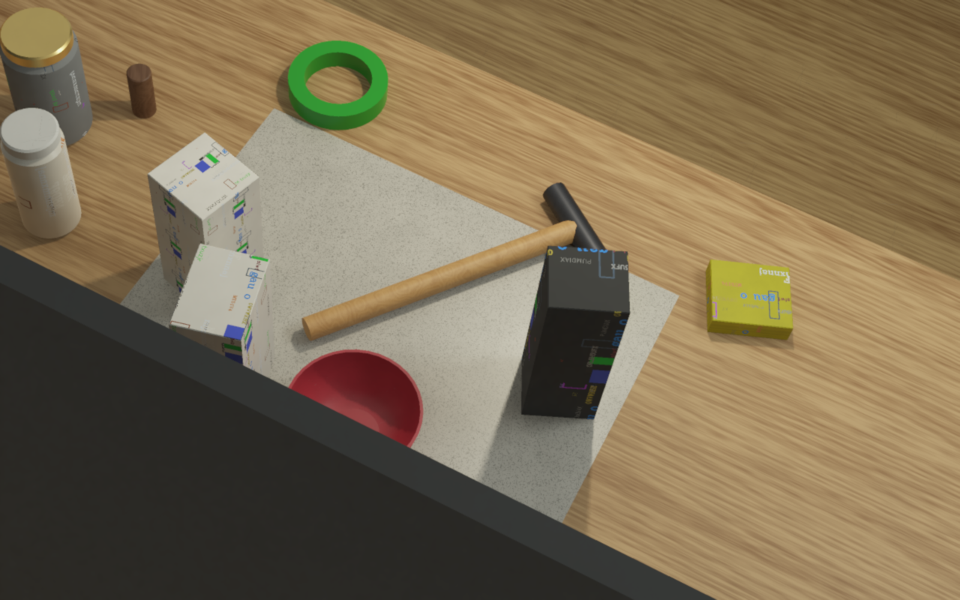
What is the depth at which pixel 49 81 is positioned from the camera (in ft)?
4.83

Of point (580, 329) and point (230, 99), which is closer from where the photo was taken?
point (580, 329)

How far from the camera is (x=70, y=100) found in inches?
59.46

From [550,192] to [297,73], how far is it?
12.48 inches

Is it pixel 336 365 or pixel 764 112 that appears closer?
pixel 336 365

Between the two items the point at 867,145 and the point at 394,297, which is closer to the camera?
the point at 394,297

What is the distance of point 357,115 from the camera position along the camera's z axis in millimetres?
1602

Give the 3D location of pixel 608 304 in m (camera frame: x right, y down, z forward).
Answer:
(0.114, 0.004, 1.281)

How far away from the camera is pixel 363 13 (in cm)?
257.0

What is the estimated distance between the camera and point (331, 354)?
1.40 m

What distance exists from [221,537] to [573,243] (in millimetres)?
707

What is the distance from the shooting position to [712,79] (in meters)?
2.56

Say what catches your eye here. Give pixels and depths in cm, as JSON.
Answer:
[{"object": "jar", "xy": [40, 172], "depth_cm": 140.5}, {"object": "box", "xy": [574, 331], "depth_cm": 130.7}]

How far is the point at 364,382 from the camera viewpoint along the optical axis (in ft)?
4.67

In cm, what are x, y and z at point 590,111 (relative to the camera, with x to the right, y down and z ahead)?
(19.0, -32.5, 249.6)

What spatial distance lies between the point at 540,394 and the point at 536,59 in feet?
4.12

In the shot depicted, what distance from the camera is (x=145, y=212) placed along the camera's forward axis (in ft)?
5.02

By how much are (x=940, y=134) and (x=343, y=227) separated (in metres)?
1.40
